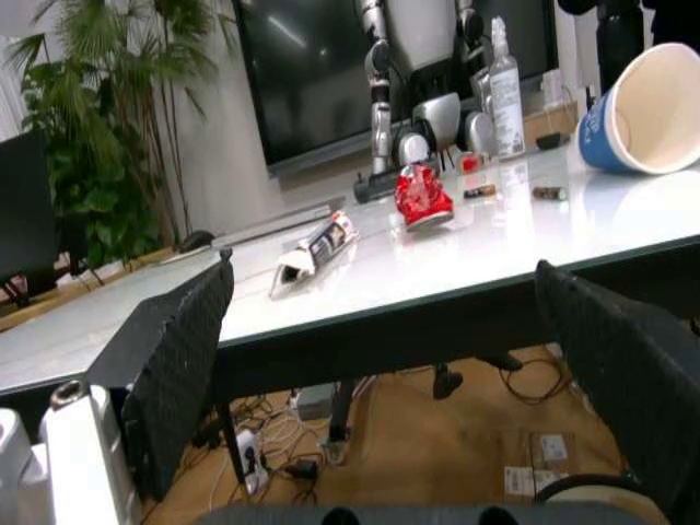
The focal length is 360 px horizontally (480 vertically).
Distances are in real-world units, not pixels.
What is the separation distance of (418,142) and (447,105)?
5.30 inches

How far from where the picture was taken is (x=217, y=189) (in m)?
2.87

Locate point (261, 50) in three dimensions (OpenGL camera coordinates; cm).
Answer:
(-57.2, 110.9, -247.5)

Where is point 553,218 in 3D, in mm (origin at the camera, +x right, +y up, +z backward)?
(192, 30, -319)

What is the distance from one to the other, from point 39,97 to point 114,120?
0.42 m

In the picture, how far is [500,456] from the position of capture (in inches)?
36.50

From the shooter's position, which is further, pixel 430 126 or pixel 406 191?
pixel 430 126

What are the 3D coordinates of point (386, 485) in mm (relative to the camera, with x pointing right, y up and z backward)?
(154, -599, -1260)

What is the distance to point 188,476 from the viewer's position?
1594 millimetres

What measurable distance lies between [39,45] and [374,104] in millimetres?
2383

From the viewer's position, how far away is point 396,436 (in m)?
1.45

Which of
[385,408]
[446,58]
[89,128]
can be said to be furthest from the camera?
[89,128]

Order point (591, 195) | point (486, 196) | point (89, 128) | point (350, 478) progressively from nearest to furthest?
1. point (591, 195)
2. point (486, 196)
3. point (350, 478)
4. point (89, 128)

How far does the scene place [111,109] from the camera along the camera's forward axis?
2.61m

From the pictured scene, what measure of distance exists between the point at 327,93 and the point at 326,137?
22.1 cm

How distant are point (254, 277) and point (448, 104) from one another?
2.804ft

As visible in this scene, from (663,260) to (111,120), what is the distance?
3.16m

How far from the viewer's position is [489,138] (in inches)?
43.63

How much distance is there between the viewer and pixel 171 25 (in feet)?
8.10

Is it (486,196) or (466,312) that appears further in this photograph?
(486,196)

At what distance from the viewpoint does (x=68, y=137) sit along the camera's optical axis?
8.010 ft

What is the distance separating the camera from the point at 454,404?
59.83 inches

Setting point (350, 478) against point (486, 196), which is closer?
point (486, 196)
